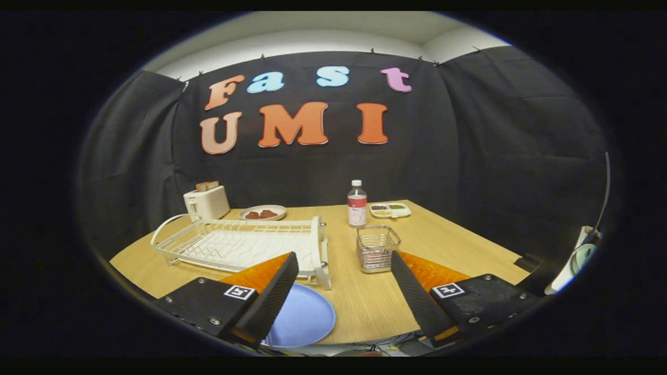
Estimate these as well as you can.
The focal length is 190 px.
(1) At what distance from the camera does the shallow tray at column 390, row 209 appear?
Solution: Close to 28.1 inches.
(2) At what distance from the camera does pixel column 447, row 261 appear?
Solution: Close to 12.9 inches.
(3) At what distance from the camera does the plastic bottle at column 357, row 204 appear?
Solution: Close to 21.8 inches.
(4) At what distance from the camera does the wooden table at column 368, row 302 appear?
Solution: Close to 9.8 inches.
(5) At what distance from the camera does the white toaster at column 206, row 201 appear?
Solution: Close to 22.5 inches.
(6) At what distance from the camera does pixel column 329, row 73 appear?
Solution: Close to 30.4 inches.
